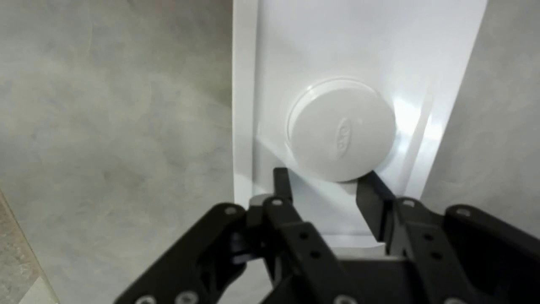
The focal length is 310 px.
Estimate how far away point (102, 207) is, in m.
0.390
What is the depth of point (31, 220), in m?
0.400
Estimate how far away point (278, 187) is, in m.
0.144
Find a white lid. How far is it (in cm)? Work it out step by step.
Pixel: (342, 120)
Opposite edges: (292, 109), (389, 151)
Size in pixels = √((389 - 292)² + (151 - 109)²) = 106 px
Real size ≈ 5.3 cm
Depth = focal length · real size / size in pixels = 310 · 5.3 / 106 = 15.5 cm
